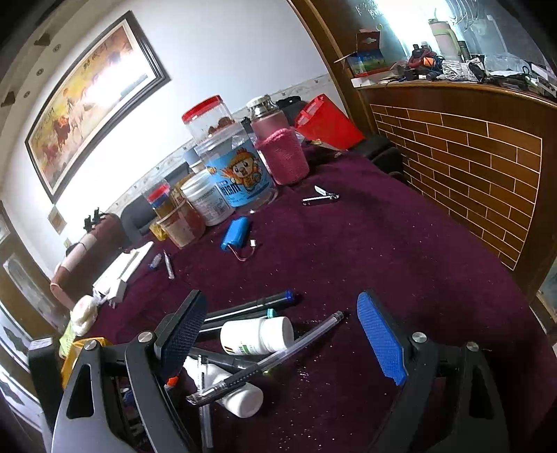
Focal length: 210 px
[request] So how far away from us is the surface at 332,263 in this picture in inches? Reply in plain English.
[reply] Estimated at 8.9 inches.
[request] What's the distance to the surface at 393,184 from the camera position in inches? Reply in plain English.
[reply] About 10.3 inches from the camera.
[request] Give me the range from the camera to the surface at 244,215. Answer in inches. Reply in plain English.
[reply] Roughly 16.3 inches from the viewpoint.
